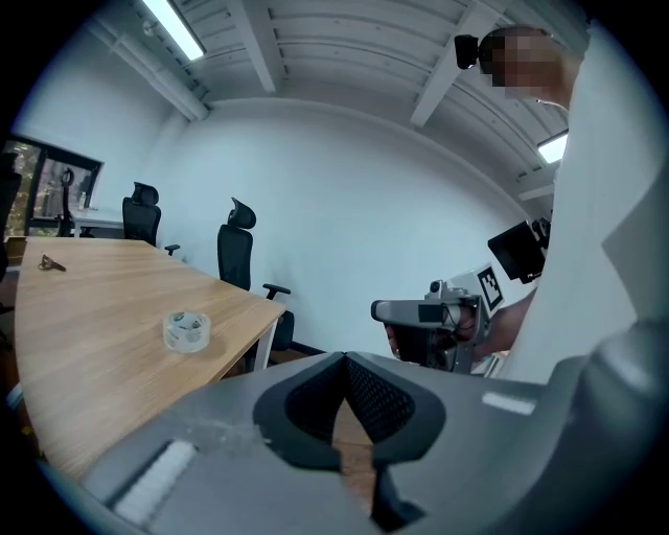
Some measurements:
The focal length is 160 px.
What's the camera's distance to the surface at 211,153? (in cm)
about 129.9 cm
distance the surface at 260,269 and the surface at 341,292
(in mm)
about 823 mm
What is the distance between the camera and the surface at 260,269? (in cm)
about 146.4 cm
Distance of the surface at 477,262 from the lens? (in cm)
about 145.9 cm
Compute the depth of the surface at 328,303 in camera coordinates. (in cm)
about 150.4 cm
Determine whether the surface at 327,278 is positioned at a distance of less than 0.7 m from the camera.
no
